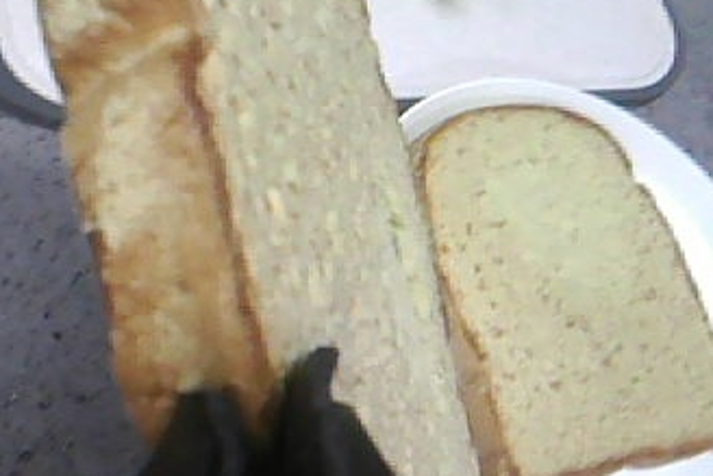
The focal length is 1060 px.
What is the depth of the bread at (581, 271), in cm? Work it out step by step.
Actual span ≈ 13.6 cm
Opposite edges: (544, 108), (626, 464)
Apparent span = √((626 - 544)² + (464 - 108)²) = 365 px
Depth = focal length · actual span / apparent span = 1060 · 13.6 / 365 = 39.5 cm
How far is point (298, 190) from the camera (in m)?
0.142
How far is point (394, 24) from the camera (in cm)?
42.5
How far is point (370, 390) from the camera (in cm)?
15.5
